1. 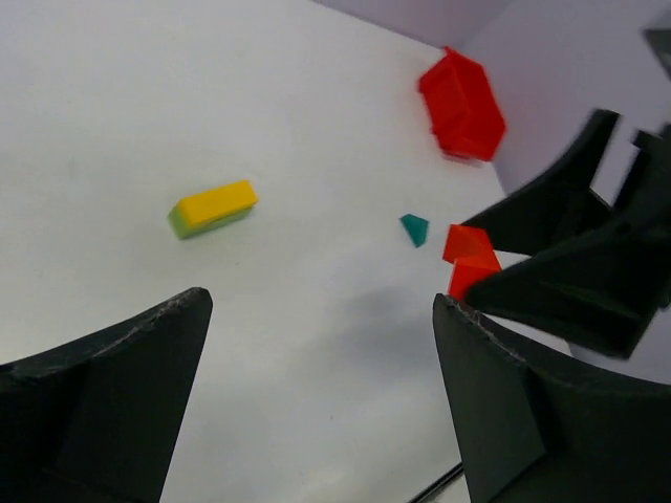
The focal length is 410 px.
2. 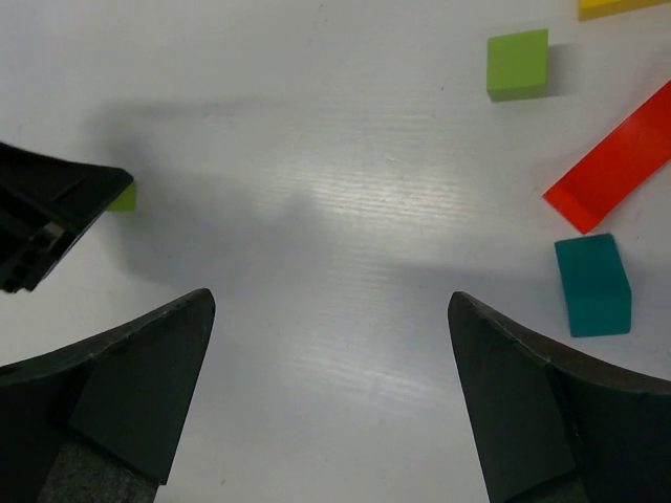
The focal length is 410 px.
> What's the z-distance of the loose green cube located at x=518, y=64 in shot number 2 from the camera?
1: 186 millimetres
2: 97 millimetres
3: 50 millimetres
1: 186 millimetres
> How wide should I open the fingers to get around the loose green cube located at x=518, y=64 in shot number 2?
26 millimetres
